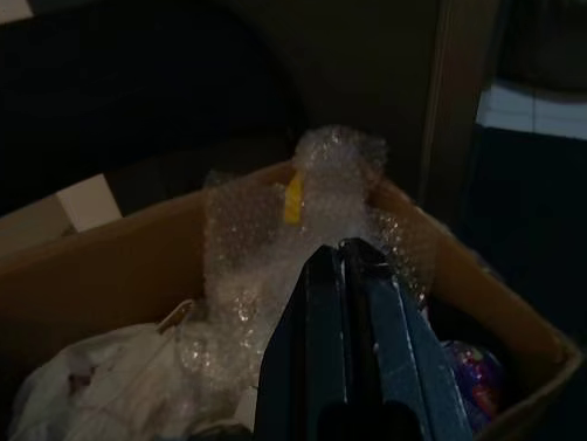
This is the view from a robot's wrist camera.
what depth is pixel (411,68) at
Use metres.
about 0.564 m
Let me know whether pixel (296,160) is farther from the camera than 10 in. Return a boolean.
true
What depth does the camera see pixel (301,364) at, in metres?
about 0.075 m
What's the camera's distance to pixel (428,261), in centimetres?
about 45.0 cm
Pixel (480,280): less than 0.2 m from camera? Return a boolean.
false
